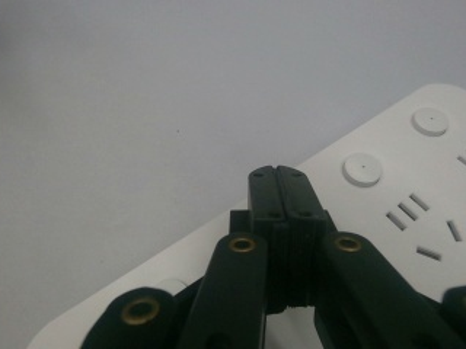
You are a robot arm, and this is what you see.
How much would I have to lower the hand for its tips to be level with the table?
~1.4 inches
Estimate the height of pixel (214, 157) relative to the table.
~0.0 inches
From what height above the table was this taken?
~5.3 inches
